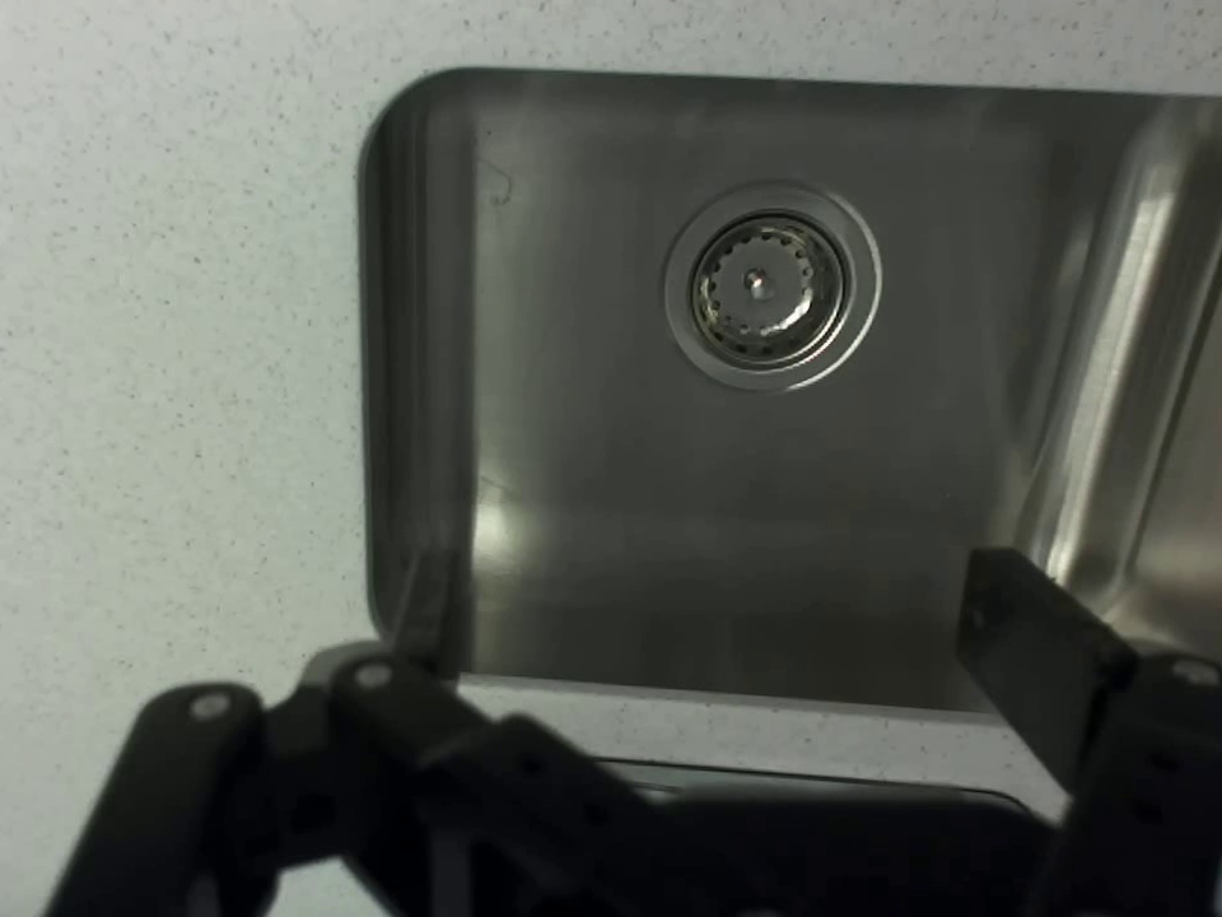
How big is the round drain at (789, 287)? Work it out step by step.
True size ≈ 11.7 cm
Edges: (666, 287), (878, 287)
Apparent size = 878 - 666 = 212 px
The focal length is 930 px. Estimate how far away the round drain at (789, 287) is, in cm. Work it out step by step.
Depth = focal length × true size / apparent size = 930 × 11.7 / 212 = 51.3 cm
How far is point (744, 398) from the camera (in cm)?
54.2
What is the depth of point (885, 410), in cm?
53.5
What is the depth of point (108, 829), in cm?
9.0
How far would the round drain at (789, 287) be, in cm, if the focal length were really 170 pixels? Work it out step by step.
Depth = focal length × true size / apparent size = 170 × 11.7 / 212 = 9.4 cm
